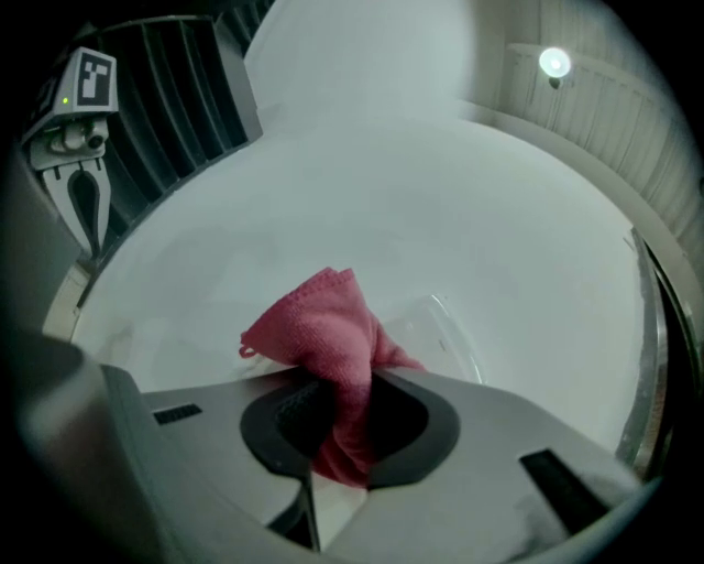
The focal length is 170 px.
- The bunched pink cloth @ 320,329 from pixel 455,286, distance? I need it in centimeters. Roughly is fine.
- Approximately 13 cm.
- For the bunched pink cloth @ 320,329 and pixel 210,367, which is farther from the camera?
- Pixel 210,367 is further away.
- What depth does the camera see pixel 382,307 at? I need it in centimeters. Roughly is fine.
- That's 14 cm.
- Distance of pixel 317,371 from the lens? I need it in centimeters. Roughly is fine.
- Pixel 317,371 sits about 8 cm away.
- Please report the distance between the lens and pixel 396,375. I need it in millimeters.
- That's 81 mm.
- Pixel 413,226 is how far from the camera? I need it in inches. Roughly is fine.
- It's about 8 in away.
